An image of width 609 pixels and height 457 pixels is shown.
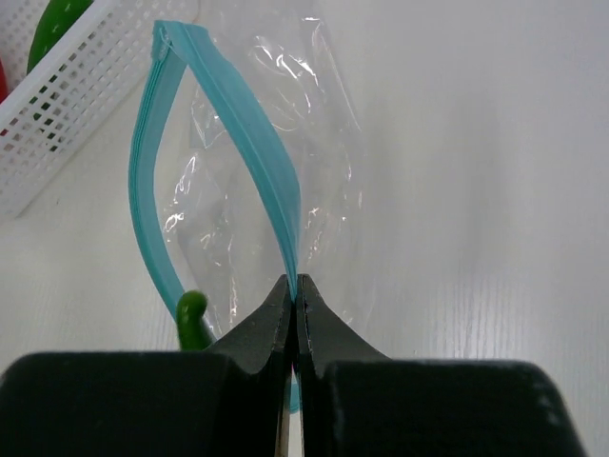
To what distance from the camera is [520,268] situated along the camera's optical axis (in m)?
0.27

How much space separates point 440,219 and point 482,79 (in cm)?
12.1

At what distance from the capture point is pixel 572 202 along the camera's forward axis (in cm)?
27.0

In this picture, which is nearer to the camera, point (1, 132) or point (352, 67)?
point (1, 132)

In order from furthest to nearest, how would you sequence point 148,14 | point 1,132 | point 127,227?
point 127,227 > point 148,14 > point 1,132

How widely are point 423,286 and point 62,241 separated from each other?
1.049ft

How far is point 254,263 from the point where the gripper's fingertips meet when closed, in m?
0.15

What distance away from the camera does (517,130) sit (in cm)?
28.5

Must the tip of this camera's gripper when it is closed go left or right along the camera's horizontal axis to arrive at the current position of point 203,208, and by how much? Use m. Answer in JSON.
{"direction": "left", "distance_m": 0.080}

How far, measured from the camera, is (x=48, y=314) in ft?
1.08

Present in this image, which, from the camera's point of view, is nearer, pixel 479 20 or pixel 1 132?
pixel 1 132

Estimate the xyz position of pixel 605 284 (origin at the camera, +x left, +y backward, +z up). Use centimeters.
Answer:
(-21.0, -25.7, -3.7)

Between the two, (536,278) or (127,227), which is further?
(127,227)

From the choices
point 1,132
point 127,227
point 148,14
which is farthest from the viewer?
point 127,227

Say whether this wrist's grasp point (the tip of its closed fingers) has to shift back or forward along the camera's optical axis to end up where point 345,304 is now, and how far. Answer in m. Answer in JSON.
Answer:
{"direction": "forward", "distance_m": 0.137}

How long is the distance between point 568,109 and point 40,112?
0.40 meters

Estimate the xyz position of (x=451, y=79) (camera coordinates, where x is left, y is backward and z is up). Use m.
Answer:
(-0.120, -0.302, 0.124)

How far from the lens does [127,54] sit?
1.006 feet

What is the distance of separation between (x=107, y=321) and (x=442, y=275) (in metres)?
0.28

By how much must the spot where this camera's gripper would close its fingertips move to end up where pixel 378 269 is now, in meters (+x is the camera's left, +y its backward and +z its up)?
(-0.060, -0.137, -0.009)

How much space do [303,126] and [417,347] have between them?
19.5 centimetres

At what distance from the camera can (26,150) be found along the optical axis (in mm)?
292

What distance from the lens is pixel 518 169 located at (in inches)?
11.03

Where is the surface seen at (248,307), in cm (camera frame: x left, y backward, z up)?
(4.3, -28.9, -5.8)

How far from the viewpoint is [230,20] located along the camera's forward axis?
349 mm

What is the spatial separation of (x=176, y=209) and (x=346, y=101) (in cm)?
17.0

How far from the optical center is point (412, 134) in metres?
0.30
